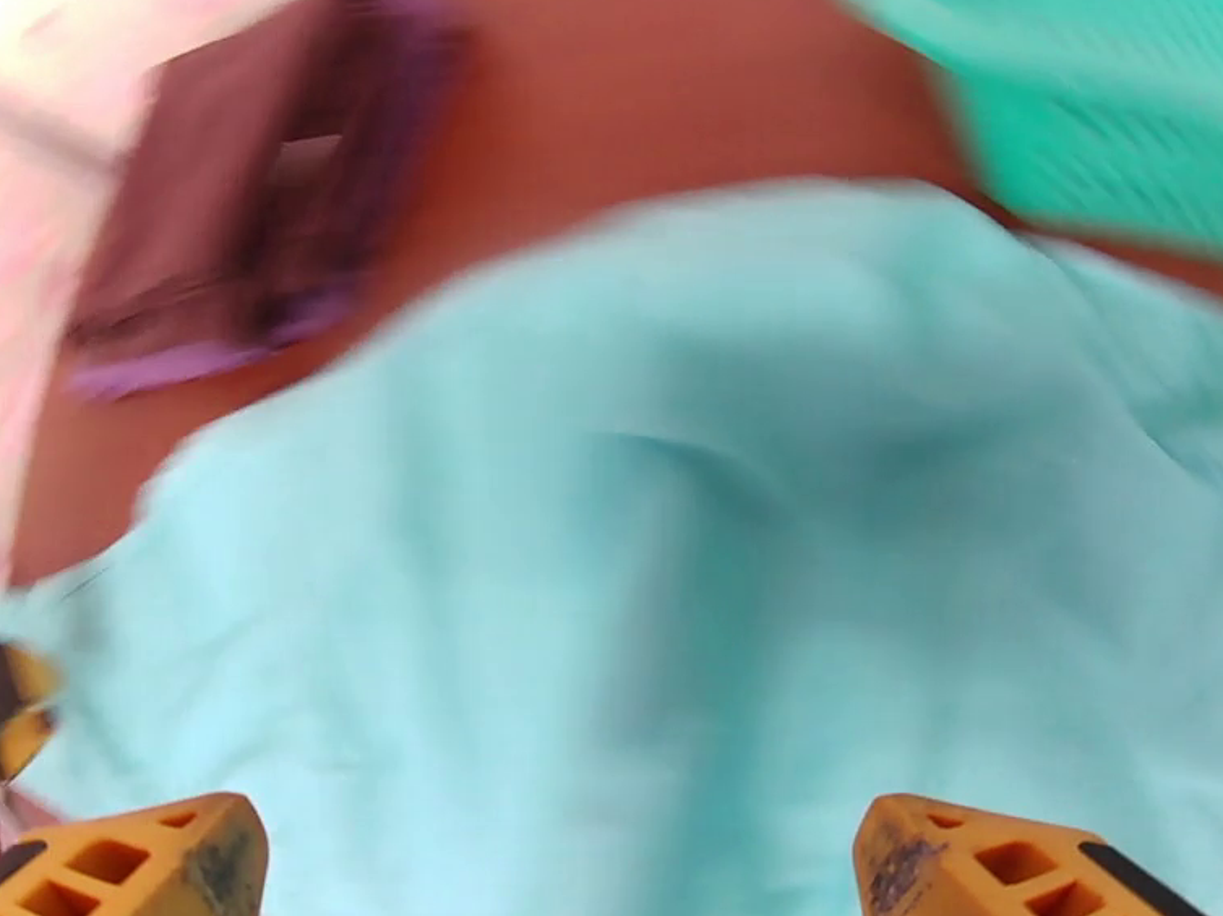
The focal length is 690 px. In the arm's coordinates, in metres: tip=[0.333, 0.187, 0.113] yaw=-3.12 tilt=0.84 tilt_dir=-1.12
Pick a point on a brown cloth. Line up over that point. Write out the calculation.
Brown cloth: at (226, 255)
Where the gripper would land: (737, 748)
Gap right in the picture ≈ -0.172 m
Gap up in the picture ≈ 0.176 m
Picture right, in the arm's axes = (cos(yaw), sin(yaw)) = (cos(-3.12), sin(-3.12)) = (-1.000, -0.022)
Picture up, in the arm's axes = (-sin(yaw), cos(yaw)) = (0.022, -1.000)
Move = gap right × picture right + gap up × picture up = -0.172 × (-1.000, -0.022) + 0.176 × (0.022, -1.000) = (0.176, -0.172) m
Target = tip + move = (0.333, 0.187) + (0.176, -0.172) = (0.509, 0.015) m
Distance to move = √(0.176² + (-0.172)²) = 0.246 m
Lined up before the move (within 0.02 m)? 0.246 ≥ 0.02, so no
